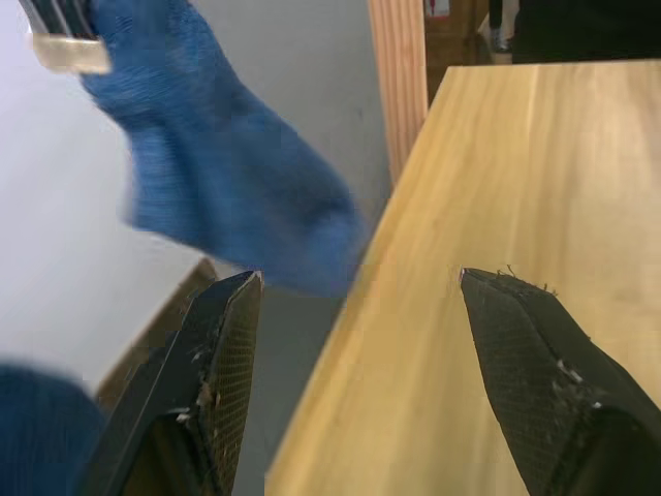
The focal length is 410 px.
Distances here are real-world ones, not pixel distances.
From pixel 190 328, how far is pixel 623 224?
34.2 cm

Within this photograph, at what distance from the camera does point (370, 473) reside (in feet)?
0.74

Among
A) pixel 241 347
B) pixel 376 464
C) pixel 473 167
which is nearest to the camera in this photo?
pixel 241 347

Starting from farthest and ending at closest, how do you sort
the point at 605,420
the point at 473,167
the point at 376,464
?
the point at 473,167, the point at 376,464, the point at 605,420

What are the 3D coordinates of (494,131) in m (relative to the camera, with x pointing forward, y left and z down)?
(0.396, -0.165, -0.111)

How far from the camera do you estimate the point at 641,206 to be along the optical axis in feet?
1.02

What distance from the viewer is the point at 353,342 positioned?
0.907ft

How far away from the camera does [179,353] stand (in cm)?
6.6

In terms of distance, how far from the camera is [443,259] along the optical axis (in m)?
0.31

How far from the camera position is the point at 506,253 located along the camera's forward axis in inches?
12.00

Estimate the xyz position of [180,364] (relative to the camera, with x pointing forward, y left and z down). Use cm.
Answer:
(6.4, 2.3, 1.9)

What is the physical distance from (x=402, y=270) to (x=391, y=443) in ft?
0.41

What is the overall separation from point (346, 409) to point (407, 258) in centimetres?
12.4

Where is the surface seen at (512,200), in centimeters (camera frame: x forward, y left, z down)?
(33.6, -15.6, -3.6)

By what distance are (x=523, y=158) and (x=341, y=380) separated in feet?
0.85

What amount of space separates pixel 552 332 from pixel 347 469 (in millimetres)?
200

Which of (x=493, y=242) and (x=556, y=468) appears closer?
(x=556, y=468)

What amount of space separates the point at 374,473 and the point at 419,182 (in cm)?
24.1

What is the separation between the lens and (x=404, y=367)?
0.26 meters

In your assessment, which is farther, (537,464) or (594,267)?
(594,267)

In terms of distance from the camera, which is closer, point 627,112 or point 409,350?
point 409,350

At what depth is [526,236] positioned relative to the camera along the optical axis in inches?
12.29

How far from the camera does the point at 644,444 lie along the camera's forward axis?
0.05m
